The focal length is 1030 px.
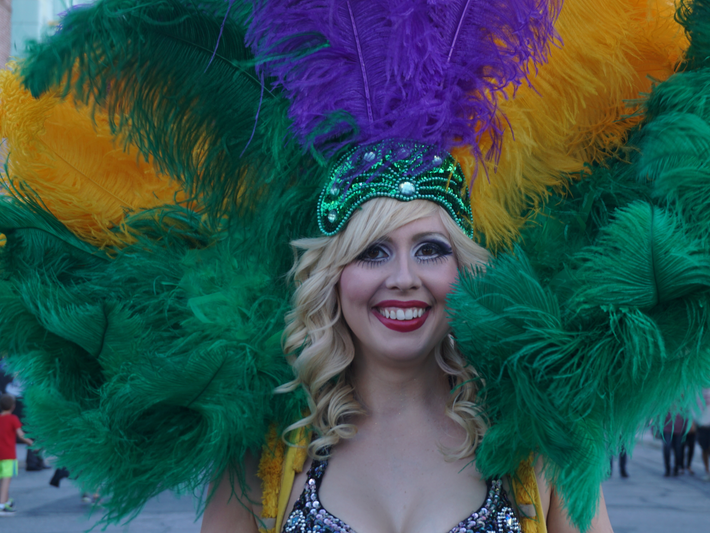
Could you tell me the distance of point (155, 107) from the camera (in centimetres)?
256

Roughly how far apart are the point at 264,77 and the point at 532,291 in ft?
2.74

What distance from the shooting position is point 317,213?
246 cm

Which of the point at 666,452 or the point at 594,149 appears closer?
the point at 594,149

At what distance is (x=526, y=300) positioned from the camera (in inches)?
85.9

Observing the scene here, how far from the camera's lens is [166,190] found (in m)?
2.70

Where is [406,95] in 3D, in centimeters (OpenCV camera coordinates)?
(12, -39, 234)

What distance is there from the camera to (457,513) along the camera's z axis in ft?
7.75

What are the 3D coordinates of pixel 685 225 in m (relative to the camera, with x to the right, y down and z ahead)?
(0.68, -0.09, 2.09)

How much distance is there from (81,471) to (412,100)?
112 centimetres

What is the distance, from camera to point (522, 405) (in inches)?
87.0

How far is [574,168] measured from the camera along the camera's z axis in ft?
8.19

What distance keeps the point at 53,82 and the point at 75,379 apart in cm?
70

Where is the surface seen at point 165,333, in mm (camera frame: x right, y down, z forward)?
(-438, 154, 2417)

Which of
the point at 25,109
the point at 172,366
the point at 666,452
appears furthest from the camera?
the point at 666,452

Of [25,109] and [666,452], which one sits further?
[666,452]

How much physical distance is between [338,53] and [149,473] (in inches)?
41.1

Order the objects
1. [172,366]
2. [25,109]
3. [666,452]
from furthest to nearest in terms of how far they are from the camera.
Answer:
1. [666,452]
2. [25,109]
3. [172,366]

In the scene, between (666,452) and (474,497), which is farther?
(666,452)

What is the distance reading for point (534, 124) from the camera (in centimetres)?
247

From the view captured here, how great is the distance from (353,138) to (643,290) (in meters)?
0.76

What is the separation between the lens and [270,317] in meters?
2.46

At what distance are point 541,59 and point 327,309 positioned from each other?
2.57ft
